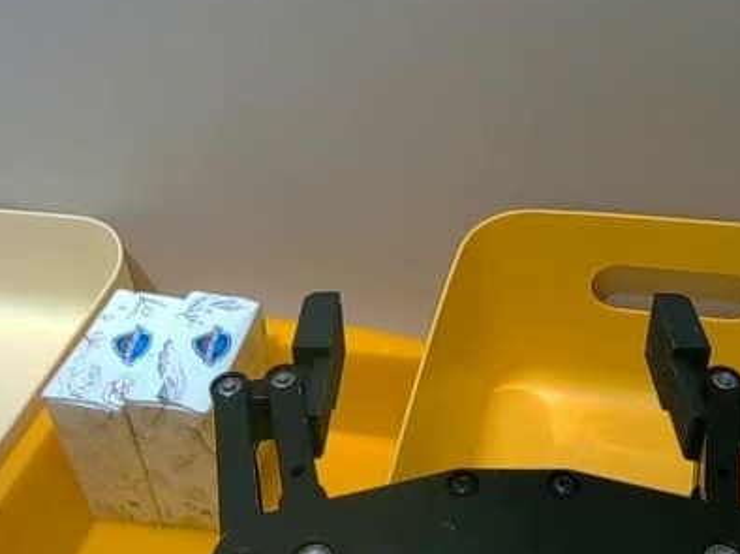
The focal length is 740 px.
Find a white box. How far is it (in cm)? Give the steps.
Pixel: (216, 337)
Endpoints: (158, 508), (224, 295)
Apparent size = √((224 − 158)² + (508 − 295)²) = 223 px
Real size ≈ 10.4 cm
Distance = focal length × real size / apparent size = 740 × 10.4 / 223 = 34.5 cm
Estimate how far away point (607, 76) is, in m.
0.303
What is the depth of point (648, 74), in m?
0.299
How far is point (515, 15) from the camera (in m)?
0.295
